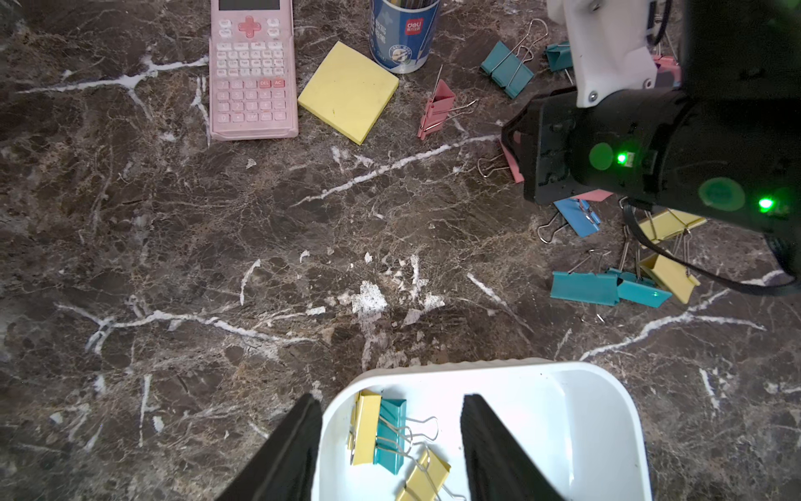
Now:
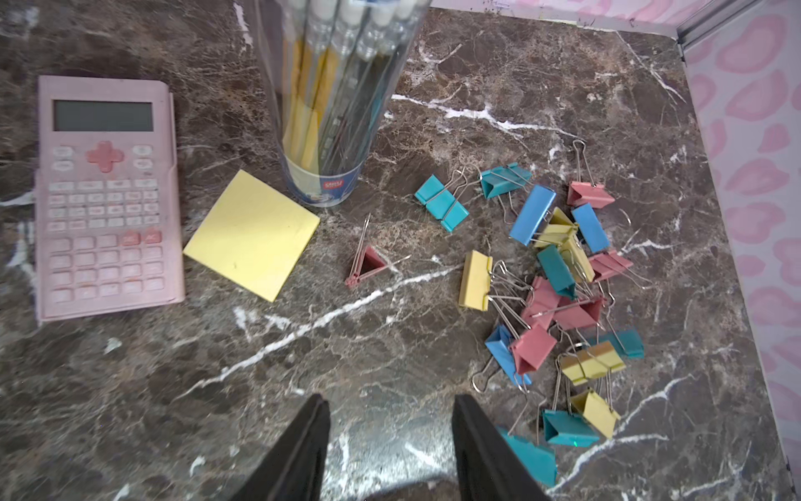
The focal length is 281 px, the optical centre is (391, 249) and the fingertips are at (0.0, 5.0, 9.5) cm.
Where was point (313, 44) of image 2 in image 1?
out of view
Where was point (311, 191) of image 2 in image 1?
[394, 41]
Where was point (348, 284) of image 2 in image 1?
[420, 136]
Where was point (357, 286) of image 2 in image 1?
[428, 139]
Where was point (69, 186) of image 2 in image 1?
[228, 46]
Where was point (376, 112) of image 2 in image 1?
out of view
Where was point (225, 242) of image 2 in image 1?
[326, 94]
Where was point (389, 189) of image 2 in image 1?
[458, 62]
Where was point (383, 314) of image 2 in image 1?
[450, 165]
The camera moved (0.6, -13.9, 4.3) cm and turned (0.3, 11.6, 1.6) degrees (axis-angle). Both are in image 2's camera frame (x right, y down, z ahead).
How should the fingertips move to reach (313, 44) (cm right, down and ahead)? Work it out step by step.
Same point in image 1: out of view, so can't triangulate
Depth ≈ 9.1 cm
Right of the camera ≈ -2.5 cm
Down from the camera ≈ -6.2 cm
Offset = (right, down, depth) − fingertips = (-2.5, -6.2, 9.1) − (0.0, 5.0, 9.5) = (-2.5, -11.2, -0.4) cm
Is that point where the fingertips would close? no
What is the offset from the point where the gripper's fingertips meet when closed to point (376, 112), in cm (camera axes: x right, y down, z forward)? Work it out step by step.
Same point in image 1: out of view, so can't triangulate
Depth ≈ 14.0 cm
Right of the camera ≈ -0.8 cm
Down from the camera ≈ -6.4 cm
Offset = (right, down, depth) − fingertips = (-0.8, -6.4, 14.0) − (0.0, 5.0, 9.5) = (-0.8, -11.4, 4.5) cm
Is that point where the fingertips would close? no
